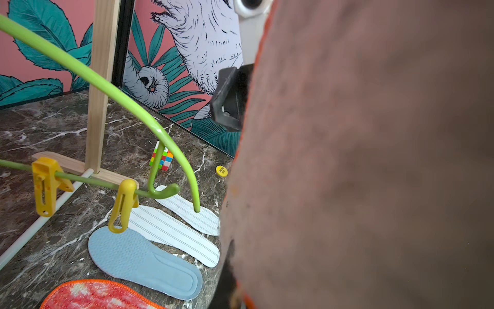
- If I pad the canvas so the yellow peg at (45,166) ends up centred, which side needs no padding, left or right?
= right
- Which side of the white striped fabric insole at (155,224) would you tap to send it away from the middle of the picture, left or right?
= right
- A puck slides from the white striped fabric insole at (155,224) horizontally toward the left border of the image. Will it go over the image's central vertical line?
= no
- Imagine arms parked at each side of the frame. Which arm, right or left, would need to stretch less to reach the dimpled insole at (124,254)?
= left
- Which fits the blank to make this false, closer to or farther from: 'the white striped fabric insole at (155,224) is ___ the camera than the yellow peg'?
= closer to
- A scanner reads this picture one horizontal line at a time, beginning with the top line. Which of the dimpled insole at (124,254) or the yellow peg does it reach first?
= the yellow peg
